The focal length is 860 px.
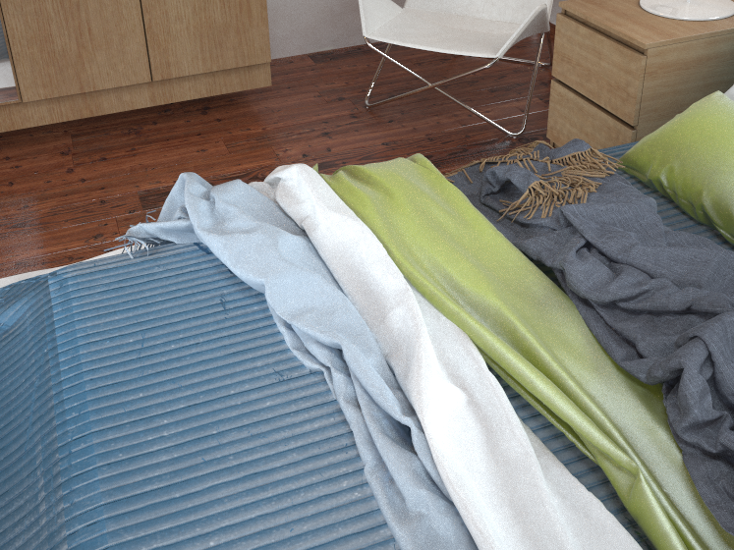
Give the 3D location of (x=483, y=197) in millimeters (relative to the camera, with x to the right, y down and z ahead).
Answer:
(275, -183, 2030)

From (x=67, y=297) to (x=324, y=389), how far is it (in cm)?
62

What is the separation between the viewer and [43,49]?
273 cm

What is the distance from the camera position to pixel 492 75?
3.48 m

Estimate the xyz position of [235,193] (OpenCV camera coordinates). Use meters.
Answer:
(-0.30, -0.19, 1.95)

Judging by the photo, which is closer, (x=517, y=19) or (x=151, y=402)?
(x=151, y=402)

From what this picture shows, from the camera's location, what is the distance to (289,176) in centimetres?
201

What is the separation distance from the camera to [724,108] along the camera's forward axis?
2.03 metres

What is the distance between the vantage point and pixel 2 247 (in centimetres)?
250

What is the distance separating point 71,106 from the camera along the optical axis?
2.90 m

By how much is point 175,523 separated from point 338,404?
0.34 meters

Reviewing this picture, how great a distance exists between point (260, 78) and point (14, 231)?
41.5 inches

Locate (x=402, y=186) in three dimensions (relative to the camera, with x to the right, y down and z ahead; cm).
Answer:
(8, -20, 195)

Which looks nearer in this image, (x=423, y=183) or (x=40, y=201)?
(x=423, y=183)

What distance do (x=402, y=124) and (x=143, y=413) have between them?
1.86 meters

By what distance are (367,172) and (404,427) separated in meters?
0.72

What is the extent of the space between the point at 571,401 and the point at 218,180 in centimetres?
168

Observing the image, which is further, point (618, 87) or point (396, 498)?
point (618, 87)

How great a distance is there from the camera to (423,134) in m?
3.05

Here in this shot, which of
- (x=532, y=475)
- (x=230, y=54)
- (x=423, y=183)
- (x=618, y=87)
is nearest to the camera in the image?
(x=532, y=475)

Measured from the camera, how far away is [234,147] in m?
2.99

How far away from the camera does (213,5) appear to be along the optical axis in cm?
286

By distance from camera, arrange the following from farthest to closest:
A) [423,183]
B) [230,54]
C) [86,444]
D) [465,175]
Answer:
[230,54] → [465,175] → [423,183] → [86,444]
